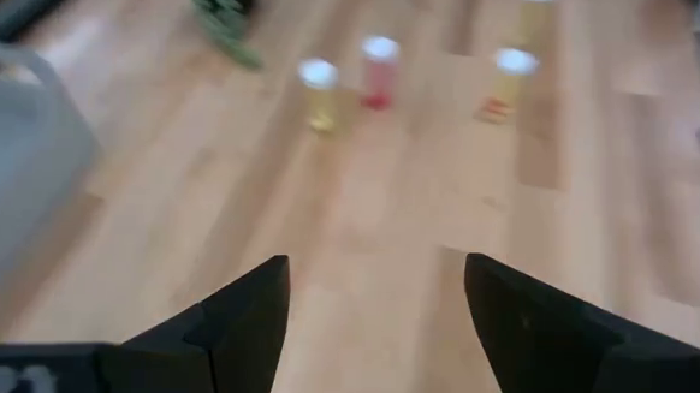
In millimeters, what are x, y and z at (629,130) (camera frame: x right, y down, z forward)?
(255, -60, 356)

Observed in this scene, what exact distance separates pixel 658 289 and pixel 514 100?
182 mm

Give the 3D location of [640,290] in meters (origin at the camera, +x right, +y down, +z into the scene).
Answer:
(0.205, 0.066, 0.273)

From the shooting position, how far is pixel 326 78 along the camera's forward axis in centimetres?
30.7

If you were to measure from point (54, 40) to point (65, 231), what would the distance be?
10.56 inches

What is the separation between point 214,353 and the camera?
0.060m

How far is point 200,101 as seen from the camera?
38.0 centimetres

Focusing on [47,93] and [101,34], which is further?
[101,34]

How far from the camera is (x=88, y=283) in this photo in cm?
27.7

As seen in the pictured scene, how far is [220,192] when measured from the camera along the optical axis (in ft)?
1.051

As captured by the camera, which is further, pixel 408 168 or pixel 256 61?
pixel 256 61

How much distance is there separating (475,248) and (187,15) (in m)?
0.419

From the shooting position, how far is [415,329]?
0.259 metres

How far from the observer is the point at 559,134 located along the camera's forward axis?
354mm

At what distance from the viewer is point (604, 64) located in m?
0.406

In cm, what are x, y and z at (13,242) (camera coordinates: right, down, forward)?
(-24.7, 3.4, 28.0)

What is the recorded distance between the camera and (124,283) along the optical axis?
27.7cm

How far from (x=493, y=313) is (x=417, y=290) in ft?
0.628

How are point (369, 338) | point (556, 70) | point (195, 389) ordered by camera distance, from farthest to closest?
point (556, 70) → point (369, 338) → point (195, 389)

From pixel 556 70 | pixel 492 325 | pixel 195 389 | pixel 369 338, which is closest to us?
pixel 195 389

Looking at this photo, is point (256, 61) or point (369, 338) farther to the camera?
point (256, 61)

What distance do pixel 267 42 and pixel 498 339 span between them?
16.41 inches

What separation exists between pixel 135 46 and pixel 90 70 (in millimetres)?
53
